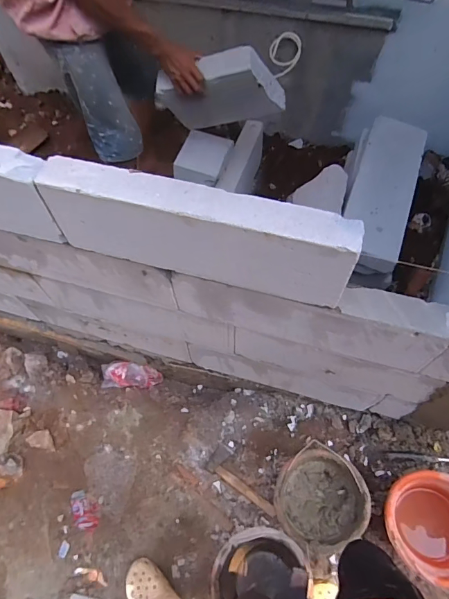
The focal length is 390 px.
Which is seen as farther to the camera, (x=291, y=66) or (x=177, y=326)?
(x=291, y=66)

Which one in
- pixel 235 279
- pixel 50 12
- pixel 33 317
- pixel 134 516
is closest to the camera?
pixel 235 279

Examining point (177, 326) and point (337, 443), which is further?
point (337, 443)

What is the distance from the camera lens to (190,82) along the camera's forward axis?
105.0 centimetres

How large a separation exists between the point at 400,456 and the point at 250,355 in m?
0.560

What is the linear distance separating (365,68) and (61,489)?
5.894 ft

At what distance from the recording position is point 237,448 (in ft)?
4.220

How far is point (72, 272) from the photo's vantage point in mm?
1011

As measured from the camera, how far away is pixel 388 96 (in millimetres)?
1519

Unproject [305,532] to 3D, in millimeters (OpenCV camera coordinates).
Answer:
(219, 628, 1058)

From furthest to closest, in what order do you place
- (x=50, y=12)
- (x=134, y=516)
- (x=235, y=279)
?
(x=134, y=516) → (x=50, y=12) → (x=235, y=279)

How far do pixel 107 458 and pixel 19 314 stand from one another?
582 mm

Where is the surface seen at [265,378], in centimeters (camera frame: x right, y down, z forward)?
(12.6, 24.8, 122.5)

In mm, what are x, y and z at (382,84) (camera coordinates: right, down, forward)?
(609, -828, 1515)

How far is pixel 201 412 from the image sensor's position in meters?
1.352

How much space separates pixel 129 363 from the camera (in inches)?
56.94

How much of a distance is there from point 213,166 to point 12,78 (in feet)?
4.210

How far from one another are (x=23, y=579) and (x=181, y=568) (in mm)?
458

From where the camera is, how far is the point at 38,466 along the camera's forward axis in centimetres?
128.5

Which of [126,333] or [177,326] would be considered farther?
[126,333]

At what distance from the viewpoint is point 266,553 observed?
3.748 feet

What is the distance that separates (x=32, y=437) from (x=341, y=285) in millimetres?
1156

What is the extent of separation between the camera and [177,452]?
4.295 feet
